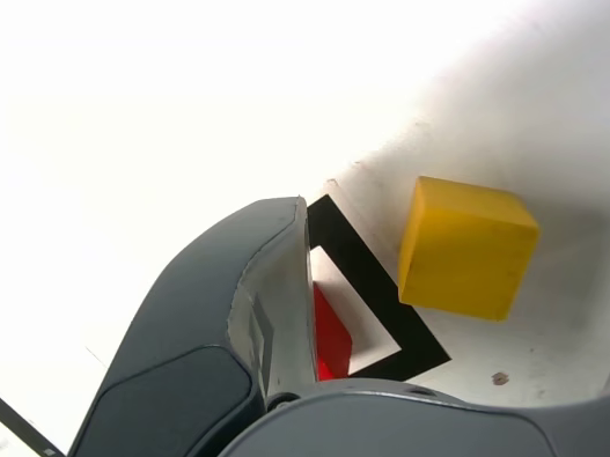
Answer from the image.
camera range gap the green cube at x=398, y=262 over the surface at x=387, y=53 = Not in the image.
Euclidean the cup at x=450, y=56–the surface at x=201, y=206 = Not in this picture.
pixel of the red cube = x=330, y=336
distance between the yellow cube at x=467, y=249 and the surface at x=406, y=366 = 10 centimeters.
